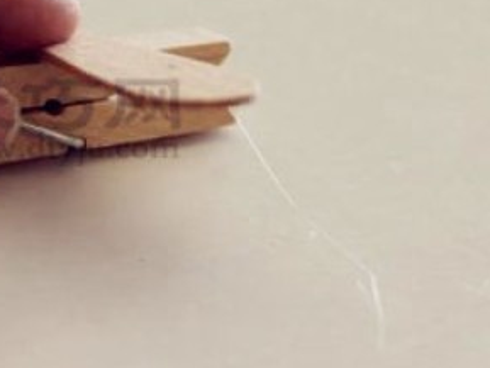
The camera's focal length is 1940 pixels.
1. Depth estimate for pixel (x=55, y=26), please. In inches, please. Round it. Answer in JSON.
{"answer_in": 15}
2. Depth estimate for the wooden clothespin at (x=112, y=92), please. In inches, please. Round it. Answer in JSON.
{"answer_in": 14}
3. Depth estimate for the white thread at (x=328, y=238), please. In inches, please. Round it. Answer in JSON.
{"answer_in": 14}
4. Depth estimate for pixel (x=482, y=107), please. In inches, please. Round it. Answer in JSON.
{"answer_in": 15}
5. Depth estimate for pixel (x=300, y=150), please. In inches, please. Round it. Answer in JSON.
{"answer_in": 15}
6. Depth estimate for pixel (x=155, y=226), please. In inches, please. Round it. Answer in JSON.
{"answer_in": 14}
